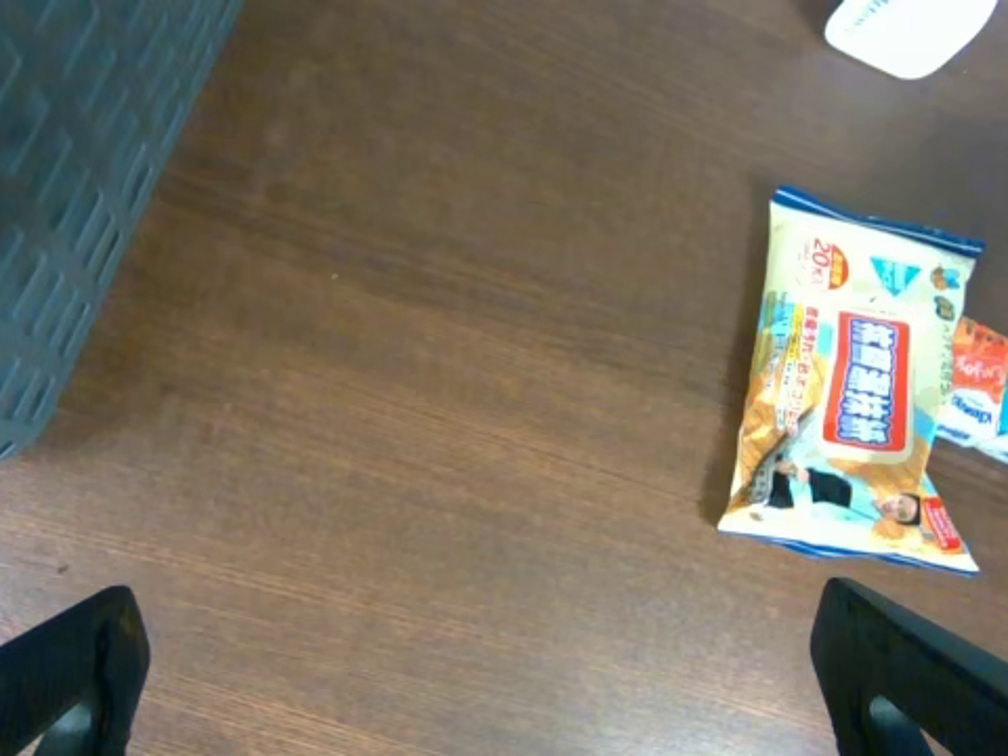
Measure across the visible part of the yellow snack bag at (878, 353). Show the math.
Real size ≈ 21.0 cm
Endpoints: (846, 555), (900, 224)
Size in pixels = sqrt((900 - 846)^2 + (555 - 224)^2) = 335 px
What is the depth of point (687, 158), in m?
0.445
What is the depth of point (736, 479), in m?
0.401
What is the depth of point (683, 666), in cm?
37.9
